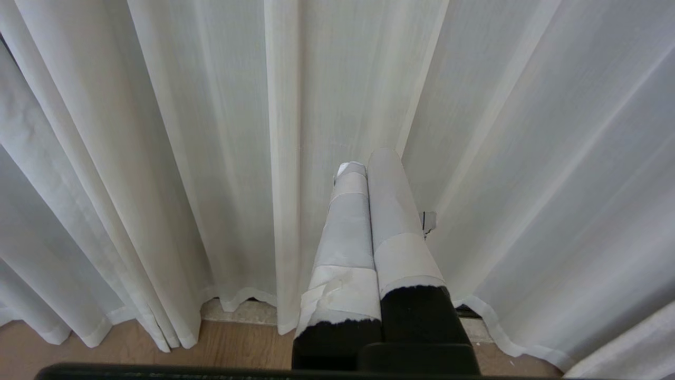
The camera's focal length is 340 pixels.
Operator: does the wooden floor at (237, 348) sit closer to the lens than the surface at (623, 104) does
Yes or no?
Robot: No
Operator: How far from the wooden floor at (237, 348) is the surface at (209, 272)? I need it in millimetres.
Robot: 272 millimetres
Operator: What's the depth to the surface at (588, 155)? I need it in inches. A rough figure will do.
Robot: 24 inches
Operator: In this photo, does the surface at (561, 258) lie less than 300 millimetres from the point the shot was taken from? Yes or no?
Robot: No
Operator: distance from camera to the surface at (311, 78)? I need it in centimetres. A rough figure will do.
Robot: 48 centimetres
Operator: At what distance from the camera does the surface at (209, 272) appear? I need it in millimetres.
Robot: 910 millimetres
